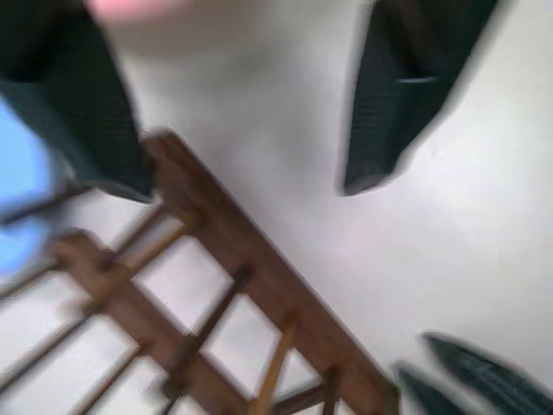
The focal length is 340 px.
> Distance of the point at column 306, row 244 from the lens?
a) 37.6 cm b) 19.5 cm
b
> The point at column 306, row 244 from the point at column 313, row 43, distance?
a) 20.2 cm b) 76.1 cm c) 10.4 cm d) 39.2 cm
c
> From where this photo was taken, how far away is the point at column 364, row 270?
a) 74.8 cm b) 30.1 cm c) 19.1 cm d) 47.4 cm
c
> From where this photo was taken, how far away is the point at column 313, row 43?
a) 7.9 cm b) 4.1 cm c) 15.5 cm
c
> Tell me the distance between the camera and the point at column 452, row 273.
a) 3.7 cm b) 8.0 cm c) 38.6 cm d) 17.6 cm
d
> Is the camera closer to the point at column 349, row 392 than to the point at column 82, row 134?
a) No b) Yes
a
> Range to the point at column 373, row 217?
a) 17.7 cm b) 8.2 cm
a
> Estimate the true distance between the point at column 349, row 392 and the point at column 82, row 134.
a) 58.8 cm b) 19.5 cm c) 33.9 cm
b
